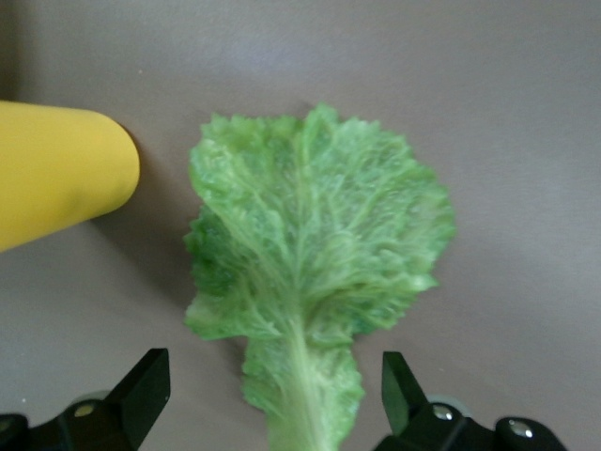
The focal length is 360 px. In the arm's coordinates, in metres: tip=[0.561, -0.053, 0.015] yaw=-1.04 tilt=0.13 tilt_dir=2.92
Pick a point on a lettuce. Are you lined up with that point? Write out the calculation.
Lettuce: at (320, 234)
Spot straight below the gripper: (278, 359)
Offset right in the image ≈ 0.019 m
Offset up in the image ≈ 0.058 m
Image right, in the arm's axes = (cos(yaw), sin(yaw)) = (cos(-1.04), sin(-1.04)) = (0.506, -0.862)
Image up, in the arm's axes = (-sin(yaw), cos(yaw)) = (0.862, 0.506)
Move = offset right · image right + offset up · image up = 0.019 · (0.506, -0.862) + 0.058 · (0.862, 0.506) = (0.060, 0.013) m
Goal = tip + move = (0.561, -0.053) + (0.060, 0.013) = (0.621, -0.040) m
Length of the move = √(0.060² + 0.013²) = 0.061 m
Lined up (within 0.02 m)? 0.061 ≥ 0.02, so no
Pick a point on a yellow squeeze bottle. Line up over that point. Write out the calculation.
Yellow squeeze bottle: at (69, 163)
Spot straight below the gripper: (278, 359)
Offset right in the image ≈ -0.065 m
Offset up in the image ≈ 0.089 m
Image right, in the arm's axes = (cos(yaw), sin(yaw)) = (cos(-1.04), sin(-1.04)) = (0.506, -0.862)
Image up, in the arm's axes = (-sin(yaw), cos(yaw)) = (0.862, 0.506)
Move = offset right · image right + offset up · image up = -0.065 · (0.506, -0.862) + 0.089 · (0.862, 0.506) = (0.044, 0.101) m
Goal = tip + move = (0.561, -0.053) + (0.044, 0.101) = (0.605, 0.048) m
Length of the move = √(0.044² + 0.101²) = 0.110 m
Lined up before moving (within 0.02 m)? 0.110 ≥ 0.02, so no
